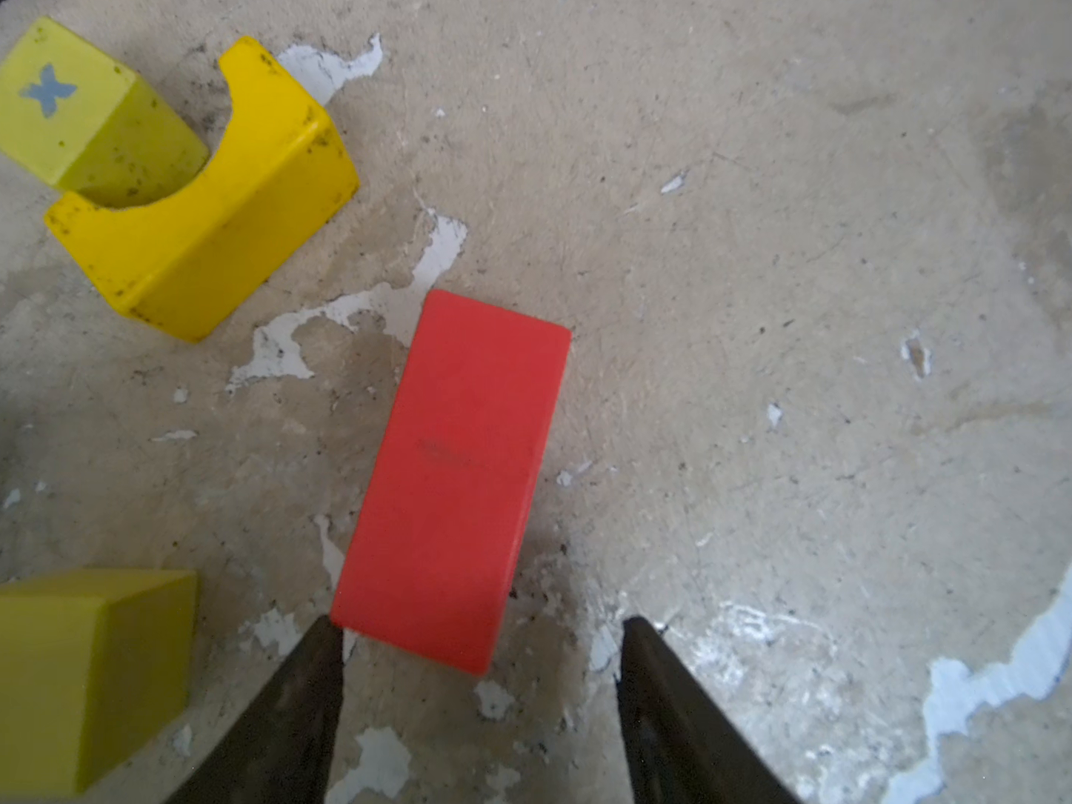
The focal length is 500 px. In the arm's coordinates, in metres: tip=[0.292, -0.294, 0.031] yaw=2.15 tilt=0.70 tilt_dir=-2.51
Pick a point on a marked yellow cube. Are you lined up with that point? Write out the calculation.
Marked yellow cube: at (73, 110)
Where the gripper would land if lowered straight down: (476, 654)
Error right in the image ≈ -0.085 m
Error up in the image ≈ 0.101 m
Image right, in the arm's axes = (cos(yaw), sin(yaw)) = (cos(2.15), sin(2.15)) = (-0.547, 0.837)
Image up, in the arm's axes = (-sin(yaw), cos(yaw)) = (-0.837, -0.547)
Move = error right × image right + error up × image up = -0.085 × (-0.547, 0.837) + 0.101 × (-0.837, -0.547) = (-0.038, -0.126) m
Target = tip + move = (0.292, -0.294) + (-0.038, -0.126) = (0.254, -0.420) m
Distance to move = √((-0.038)² + (-0.126)²) = 0.132 m
Lined up (within 0.02 m)? 0.132 ≥ 0.02, so no
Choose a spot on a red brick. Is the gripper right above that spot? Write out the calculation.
Red brick: at (455, 477)
Where the gripper would land if lowered straight down: (476, 654)
Error right in the image ≈ -0.004 m
Error up in the image ≈ 0.030 m
Image right, in the arm's axes = (cos(yaw), sin(yaw)) = (cos(2.15), sin(2.15)) = (-0.547, 0.837)
Image up, in the arm's axes = (-sin(yaw), cos(yaw)) = (-0.837, -0.547)
Move = error right × image right + error up × image up = -0.004 × (-0.547, 0.837) + 0.030 × (-0.837, -0.547) = (-0.023, -0.020) m
Target = tip + move = (0.292, -0.294) + (-0.023, -0.020) = (0.269, -0.314) m
Distance to move = √((-0.023)² + (-0.020)²) = 0.030 m
Lined up (within 0.02 m)? 0.030 ≥ 0.02, so no
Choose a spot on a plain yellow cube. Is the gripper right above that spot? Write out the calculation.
Plain yellow cube: at (49, 681)
Where the gripper would land if lowered straight down: (476, 654)
Error right in the image ≈ -0.074 m
Error up in the image ≈ -0.002 m
Image right, in the arm's axes = (cos(yaw), sin(yaw)) = (cos(2.15), sin(2.15)) = (-0.547, 0.837)
Image up, in the arm's axes = (-sin(yaw), cos(yaw)) = (-0.837, -0.547)
Move = error right × image right + error up × image up = -0.074 × (-0.547, 0.837) + (-0.002) × (-0.837, -0.547) = (0.042, -0.061) m
Target = tip + move = (0.292, -0.294) + (0.042, -0.061) = (0.334, -0.355) m
Distance to move = √(0.042² + (-0.061)²) = 0.074 m
Lined up (within 0.02 m)? 0.074 ≥ 0.02, so no
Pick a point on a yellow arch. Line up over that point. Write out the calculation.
Yellow arch: at (212, 235)
Where the gripper would land if lowered straight down: (476, 654)
Error right in the image ≈ -0.055 m
Error up in the image ≈ 0.077 m
Image right, in the arm's axes = (cos(yaw), sin(yaw)) = (cos(2.15), sin(2.15)) = (-0.547, 0.837)
Image up, in the arm's axes = (-sin(yaw), cos(yaw)) = (-0.837, -0.547)
Move = error right × image right + error up × image up = -0.055 × (-0.547, 0.837) + 0.077 × (-0.837, -0.547) = (-0.034, -0.088) m
Target = tip + move = (0.292, -0.294) + (-0.034, -0.088) = (0.258, -0.382) m
Distance to move = √((-0.034)² + (-0.088)²) = 0.094 m
Lined up to begin with (within 0.02 m)? 0.094 ≥ 0.02, so no
